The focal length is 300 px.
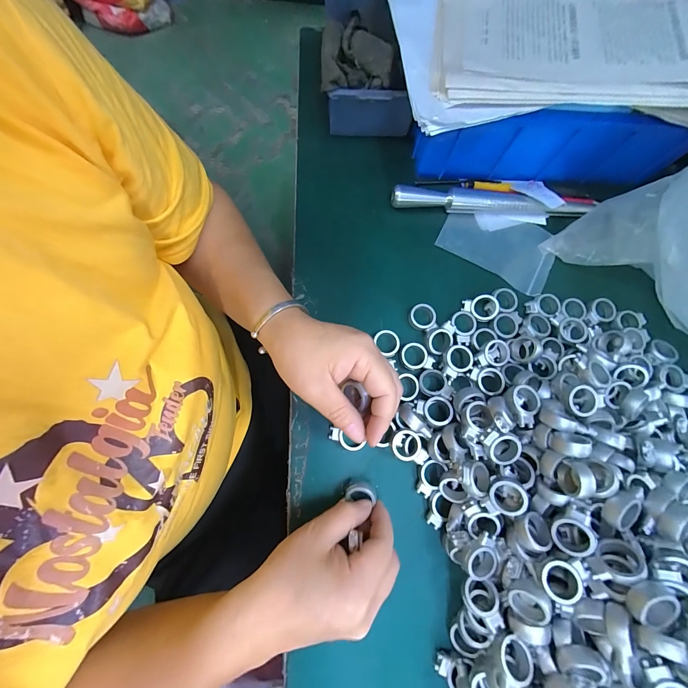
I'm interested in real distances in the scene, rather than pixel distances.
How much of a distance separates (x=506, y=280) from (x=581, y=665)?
0.989 feet

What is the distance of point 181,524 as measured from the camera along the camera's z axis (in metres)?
0.233

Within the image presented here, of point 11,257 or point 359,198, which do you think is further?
point 359,198

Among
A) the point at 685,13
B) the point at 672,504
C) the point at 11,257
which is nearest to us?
the point at 11,257

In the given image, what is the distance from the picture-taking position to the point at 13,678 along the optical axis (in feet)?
0.471

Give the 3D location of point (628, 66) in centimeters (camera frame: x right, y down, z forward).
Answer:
(21.6, -21.1, 22.7)

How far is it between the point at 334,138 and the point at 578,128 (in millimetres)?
241

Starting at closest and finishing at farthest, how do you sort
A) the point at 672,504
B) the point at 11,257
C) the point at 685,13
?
the point at 11,257
the point at 672,504
the point at 685,13

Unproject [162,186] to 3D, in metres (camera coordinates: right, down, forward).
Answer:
(-0.114, -0.099, 0.187)

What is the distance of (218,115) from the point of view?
4.492 ft

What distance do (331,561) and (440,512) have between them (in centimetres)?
11.1

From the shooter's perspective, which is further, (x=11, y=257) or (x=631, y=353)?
(x=631, y=353)

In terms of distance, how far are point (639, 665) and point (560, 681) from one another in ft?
0.163

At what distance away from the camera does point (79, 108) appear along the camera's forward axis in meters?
0.127

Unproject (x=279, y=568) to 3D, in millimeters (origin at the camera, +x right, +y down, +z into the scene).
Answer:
(-45, 154, 205)

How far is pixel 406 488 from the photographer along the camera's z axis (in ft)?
0.896

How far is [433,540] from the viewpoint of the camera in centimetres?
26.3

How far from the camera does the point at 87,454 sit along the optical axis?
167 mm

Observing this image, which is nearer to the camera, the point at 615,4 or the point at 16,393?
the point at 16,393

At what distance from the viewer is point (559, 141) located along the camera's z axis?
28.0cm

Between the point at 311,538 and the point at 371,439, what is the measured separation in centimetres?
8.2

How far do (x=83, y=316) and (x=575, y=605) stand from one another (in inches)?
13.76

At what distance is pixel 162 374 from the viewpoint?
0.619ft
